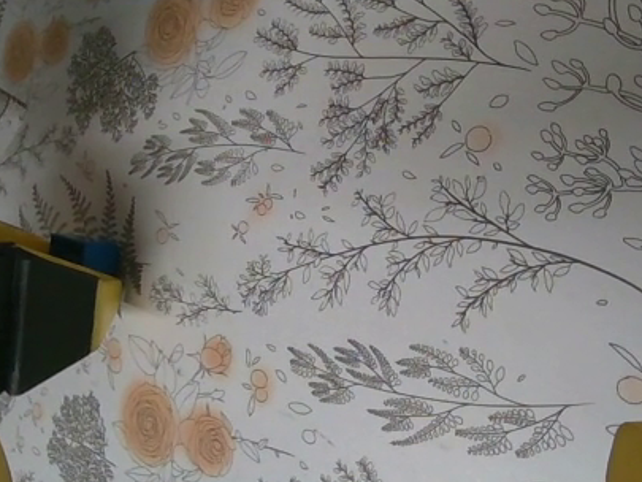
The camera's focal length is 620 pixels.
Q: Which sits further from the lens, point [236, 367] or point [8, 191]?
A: point [8, 191]
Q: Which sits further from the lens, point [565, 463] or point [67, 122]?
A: point [67, 122]
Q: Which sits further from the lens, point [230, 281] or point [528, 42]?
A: point [230, 281]
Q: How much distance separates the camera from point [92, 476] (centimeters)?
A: 32.1 cm
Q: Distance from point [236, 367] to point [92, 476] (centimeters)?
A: 12.0 cm
